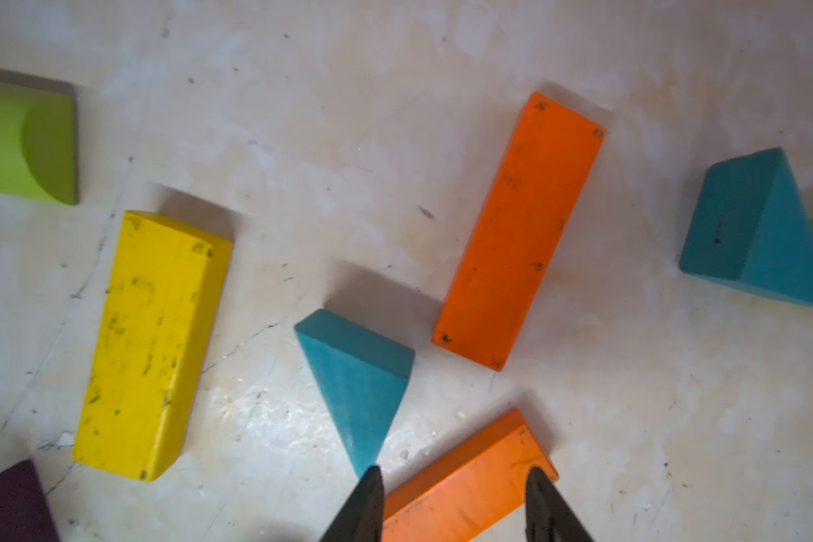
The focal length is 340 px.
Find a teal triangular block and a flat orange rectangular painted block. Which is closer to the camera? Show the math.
Teal triangular block: at (360, 376), depth ~ 11.9 cm
Flat orange rectangular painted block: at (458, 502), depth ~ 14.0 cm
Compare the depths: 11.9 < 14.0
Closer: teal triangular block
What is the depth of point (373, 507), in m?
0.09
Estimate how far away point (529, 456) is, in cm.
13.9
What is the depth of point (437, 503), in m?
0.14
